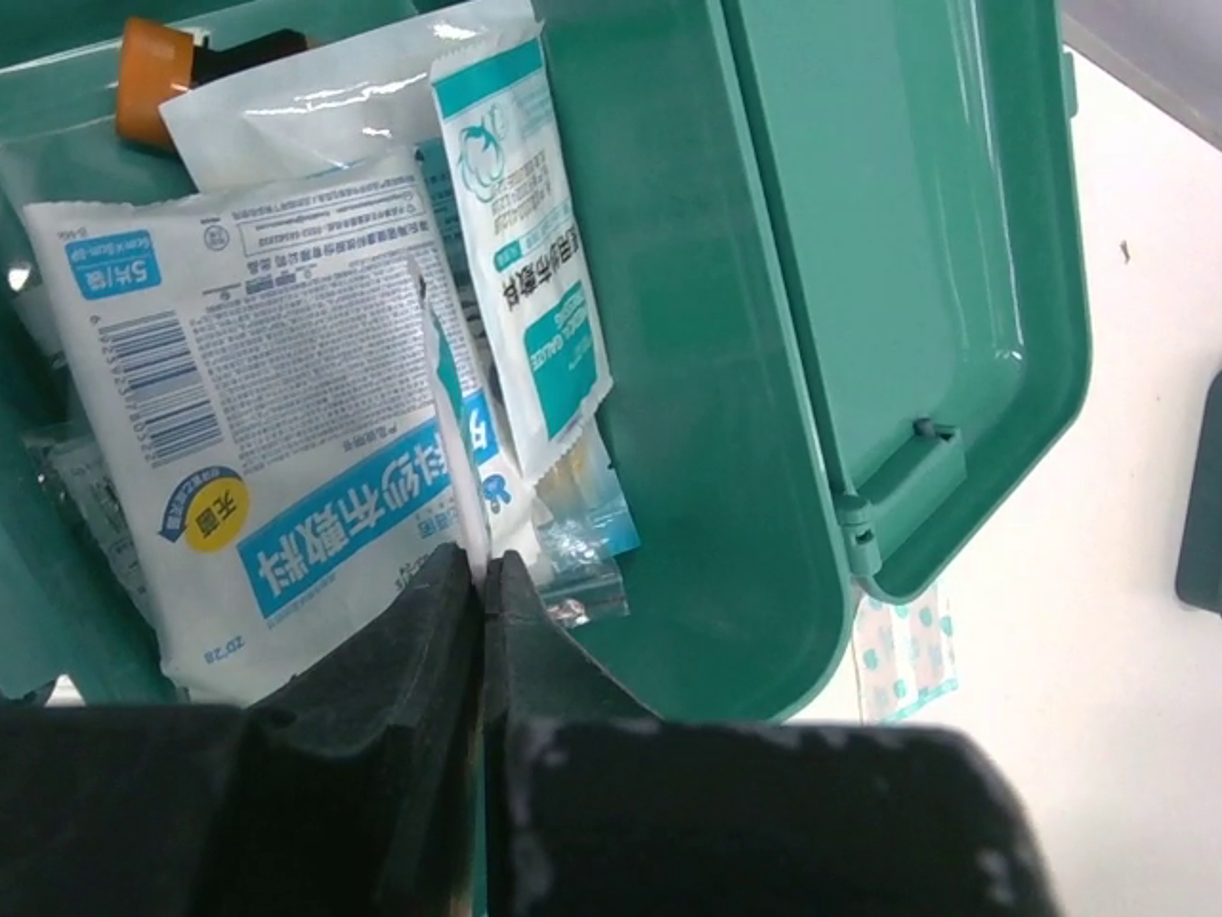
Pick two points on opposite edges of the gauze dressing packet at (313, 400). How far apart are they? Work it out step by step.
Actual size ≈ 7.1 cm
Endpoints: (109, 463), (425, 366)
Size in pixels = √((425 − 109)² + (463 − 366)²) = 331 px
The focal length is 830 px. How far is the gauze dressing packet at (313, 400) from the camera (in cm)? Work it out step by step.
Depth = focal length × actual size ÷ size in pixels = 830 × 7.1 ÷ 331 = 17.8 cm
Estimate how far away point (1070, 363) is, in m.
0.287
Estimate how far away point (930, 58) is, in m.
0.253
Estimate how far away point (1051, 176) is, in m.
0.267
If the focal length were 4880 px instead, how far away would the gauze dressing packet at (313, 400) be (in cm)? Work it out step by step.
Depth = focal length × actual size ÷ size in pixels = 4880 × 7.1 ÷ 331 = 104.7 cm
